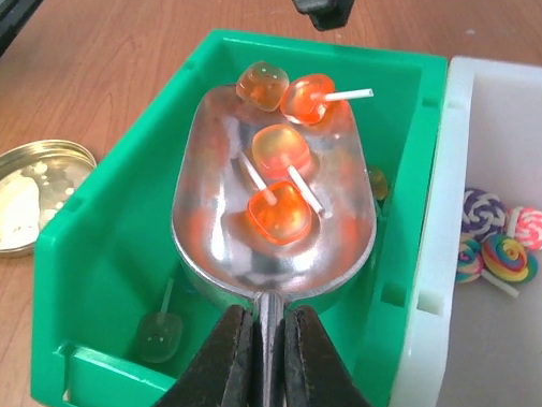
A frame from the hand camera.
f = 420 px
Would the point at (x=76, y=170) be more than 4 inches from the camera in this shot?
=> yep
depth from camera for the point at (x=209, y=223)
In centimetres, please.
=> 11.7
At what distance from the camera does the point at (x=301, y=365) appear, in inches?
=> 2.6
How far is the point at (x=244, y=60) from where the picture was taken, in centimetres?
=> 21.4
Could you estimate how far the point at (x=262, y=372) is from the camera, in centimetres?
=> 8.0
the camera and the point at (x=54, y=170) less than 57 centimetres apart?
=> yep
